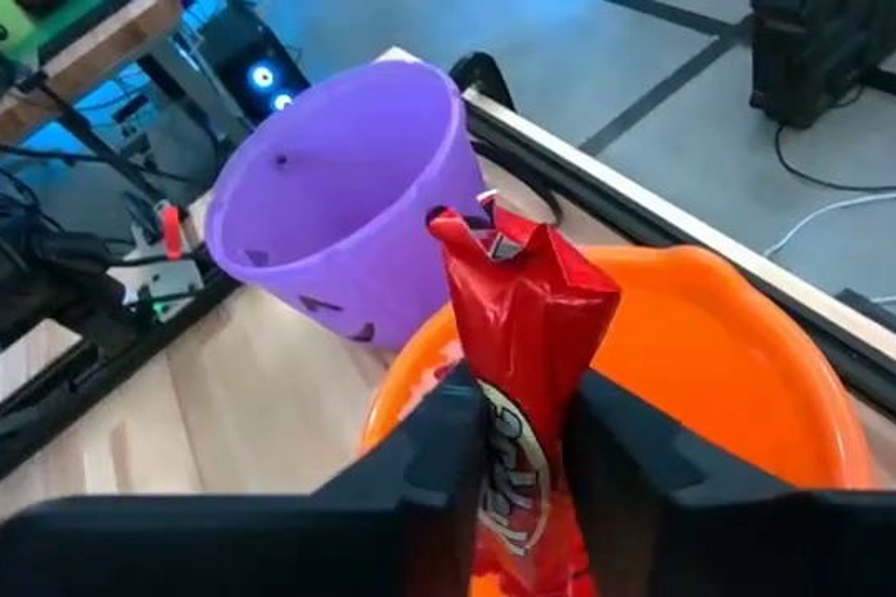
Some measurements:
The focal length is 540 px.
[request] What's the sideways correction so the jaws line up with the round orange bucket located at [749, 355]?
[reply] I'd say 3.3 in to the right.
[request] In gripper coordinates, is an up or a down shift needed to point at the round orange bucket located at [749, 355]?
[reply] Go down.
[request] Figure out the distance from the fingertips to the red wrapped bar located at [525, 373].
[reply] 1.0 in, roughly.
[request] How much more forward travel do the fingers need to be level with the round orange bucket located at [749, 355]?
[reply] Estimated 3.0 in.
